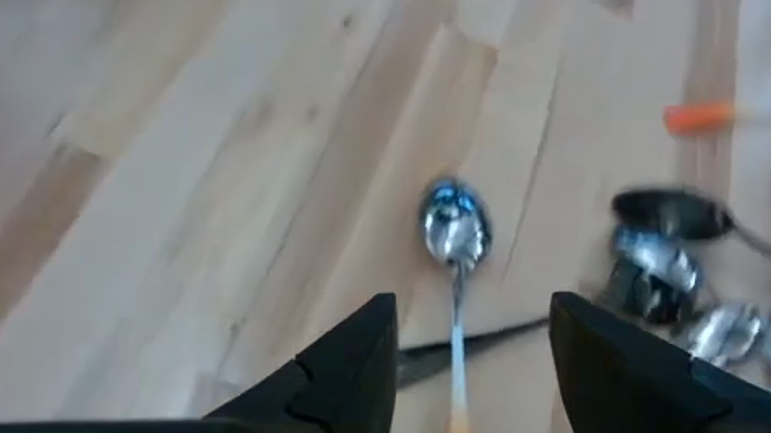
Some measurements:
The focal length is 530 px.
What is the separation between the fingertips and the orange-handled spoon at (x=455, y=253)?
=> 17.9 cm
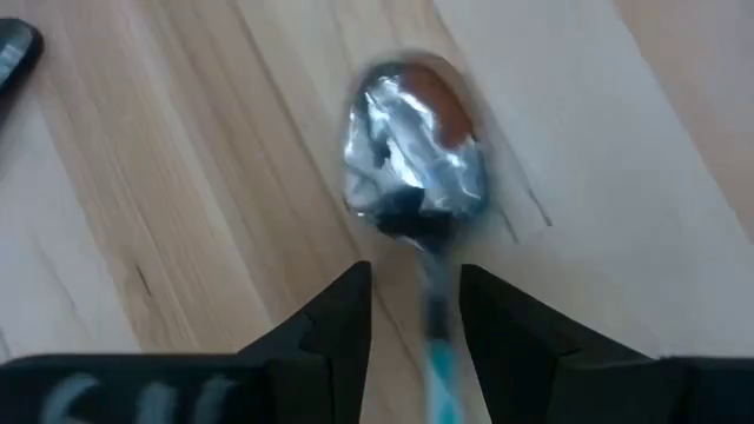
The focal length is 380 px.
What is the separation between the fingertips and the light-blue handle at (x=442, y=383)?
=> 2.9 cm
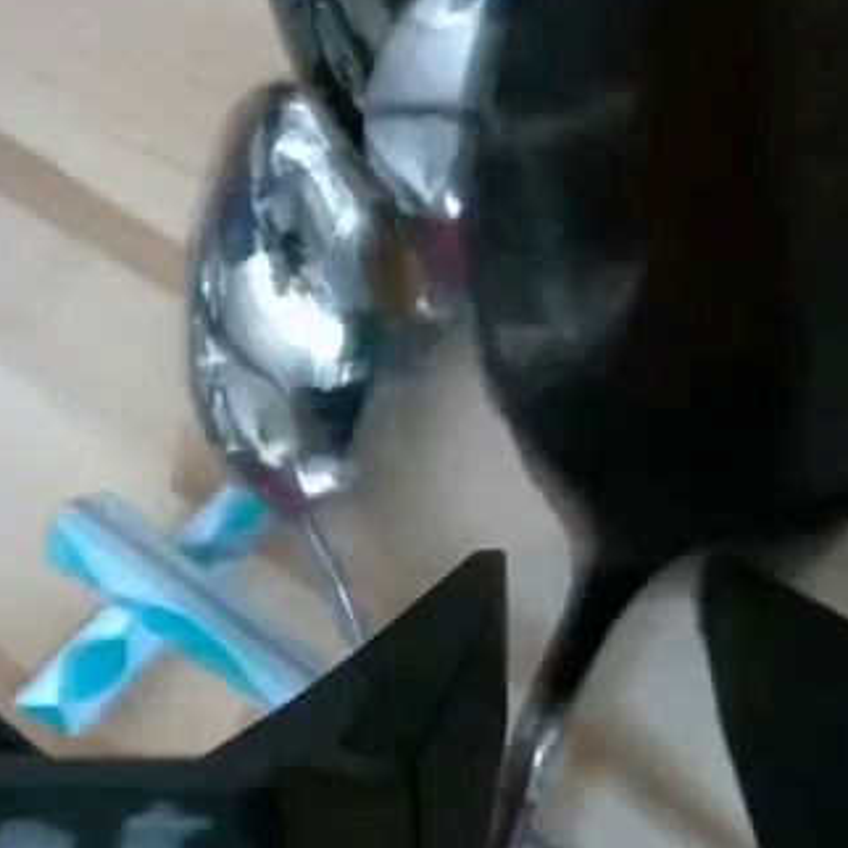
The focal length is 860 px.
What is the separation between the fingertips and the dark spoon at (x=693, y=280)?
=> 4.5 cm
